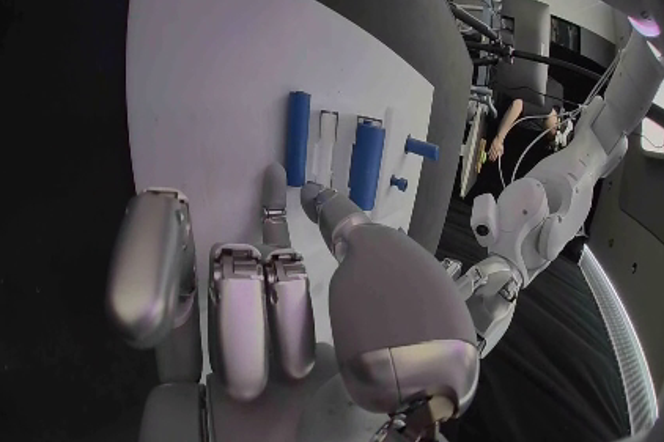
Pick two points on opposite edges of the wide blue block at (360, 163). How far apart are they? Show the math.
Actual span ≈ 2.5 cm
Edges: (350, 162), (380, 166)
Span in the image = √((380 − 350)² + (166 − 162)²) = 30 px
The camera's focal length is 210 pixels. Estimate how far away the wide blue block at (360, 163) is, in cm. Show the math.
Depth = focal length × actual span / span in the image = 210 × 2.5 / 30 = 17.5 cm
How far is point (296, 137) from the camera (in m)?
0.133
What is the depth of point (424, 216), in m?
0.434
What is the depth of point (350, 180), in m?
0.172
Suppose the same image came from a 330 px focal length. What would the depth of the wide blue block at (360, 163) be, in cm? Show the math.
Depth = focal length × actual span / span in the image = 330 × 2.5 / 30 = 27.5 cm
